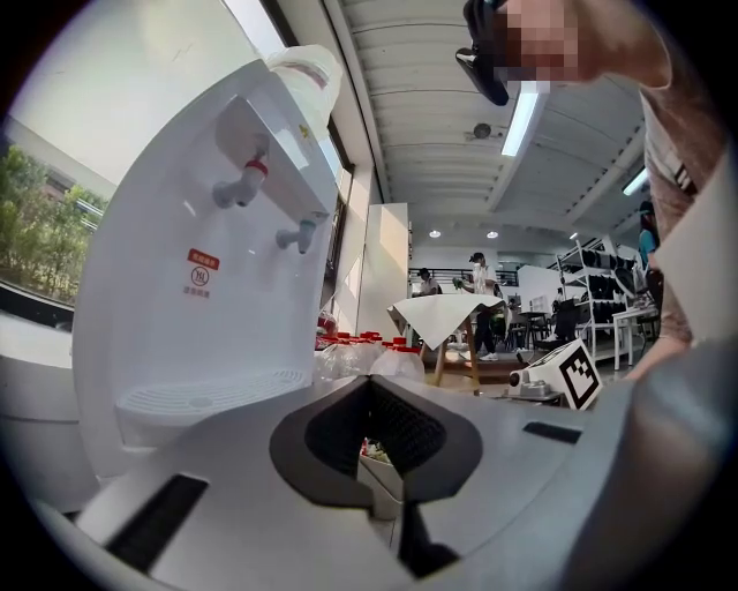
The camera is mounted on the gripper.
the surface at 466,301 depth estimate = 0.66 meters
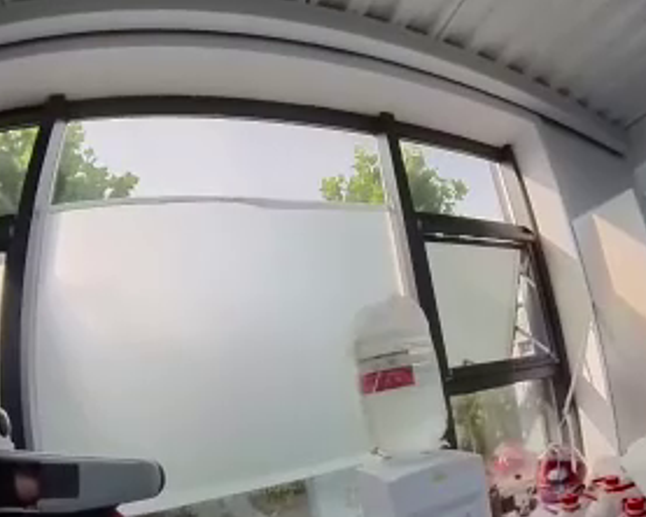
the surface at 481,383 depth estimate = 1.45 meters
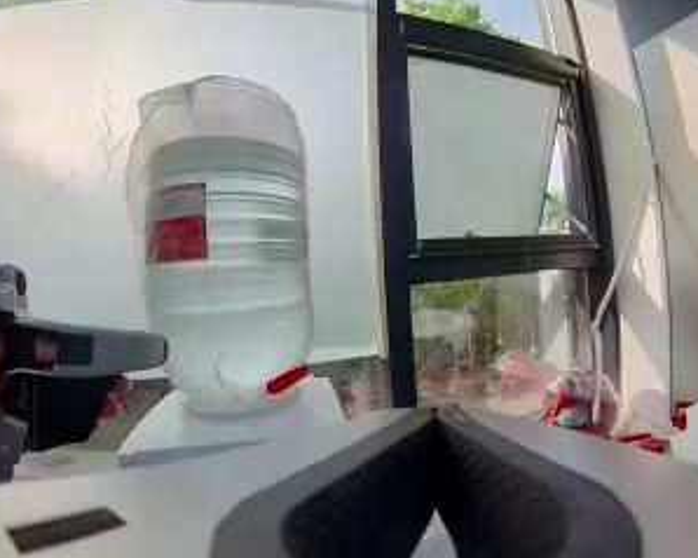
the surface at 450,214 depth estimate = 1.12 meters
